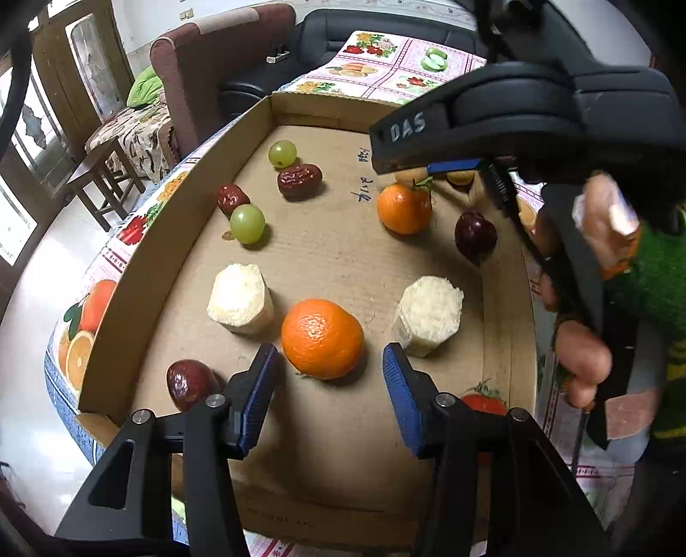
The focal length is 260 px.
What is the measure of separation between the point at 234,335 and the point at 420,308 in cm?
9.4

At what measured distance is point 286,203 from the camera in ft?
0.58

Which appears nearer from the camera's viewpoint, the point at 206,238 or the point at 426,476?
the point at 426,476

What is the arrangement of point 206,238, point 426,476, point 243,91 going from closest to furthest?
point 426,476, point 206,238, point 243,91

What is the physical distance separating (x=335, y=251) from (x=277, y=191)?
0.07m

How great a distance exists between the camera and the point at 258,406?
0.272ft

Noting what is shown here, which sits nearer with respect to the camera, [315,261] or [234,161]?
[315,261]

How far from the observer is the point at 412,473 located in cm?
9.8

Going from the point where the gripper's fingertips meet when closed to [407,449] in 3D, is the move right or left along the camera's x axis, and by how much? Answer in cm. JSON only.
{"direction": "right", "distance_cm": 3.7}

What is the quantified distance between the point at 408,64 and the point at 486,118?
46.5 cm

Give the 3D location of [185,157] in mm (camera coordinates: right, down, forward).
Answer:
(-810, -694, 1202)

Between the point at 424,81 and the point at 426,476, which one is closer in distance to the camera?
the point at 426,476

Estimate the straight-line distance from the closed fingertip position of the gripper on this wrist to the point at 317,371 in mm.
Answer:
27

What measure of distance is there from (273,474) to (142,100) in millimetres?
2537

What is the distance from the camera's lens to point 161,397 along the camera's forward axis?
0.372 feet

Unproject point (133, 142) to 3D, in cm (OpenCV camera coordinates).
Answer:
(-123.7, -87.1, 114.5)

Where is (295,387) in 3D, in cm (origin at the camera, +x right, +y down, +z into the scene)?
(-1.6, 5.1, 12.0)

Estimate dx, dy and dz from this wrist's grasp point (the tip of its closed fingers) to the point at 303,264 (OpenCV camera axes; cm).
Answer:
(-1.5, -4.4, 2.2)

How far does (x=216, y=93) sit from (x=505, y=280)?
1417mm

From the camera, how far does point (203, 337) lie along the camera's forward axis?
131 mm

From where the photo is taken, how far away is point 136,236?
0.551ft

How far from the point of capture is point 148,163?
1.27 meters

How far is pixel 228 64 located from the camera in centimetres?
91.1

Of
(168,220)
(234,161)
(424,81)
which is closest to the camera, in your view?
(168,220)

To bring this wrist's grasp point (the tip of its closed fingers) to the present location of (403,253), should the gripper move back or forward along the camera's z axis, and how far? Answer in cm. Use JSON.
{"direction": "forward", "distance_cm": 2.8}

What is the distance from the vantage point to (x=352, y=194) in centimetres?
18.3
